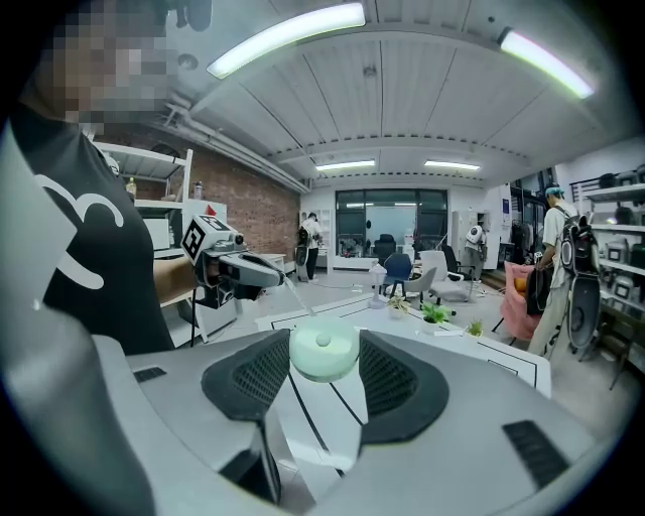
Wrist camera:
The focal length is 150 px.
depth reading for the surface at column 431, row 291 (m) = 1.76
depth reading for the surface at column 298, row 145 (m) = 2.57
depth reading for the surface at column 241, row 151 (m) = 2.04
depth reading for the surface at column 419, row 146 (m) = 2.09
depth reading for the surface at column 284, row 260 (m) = 4.16
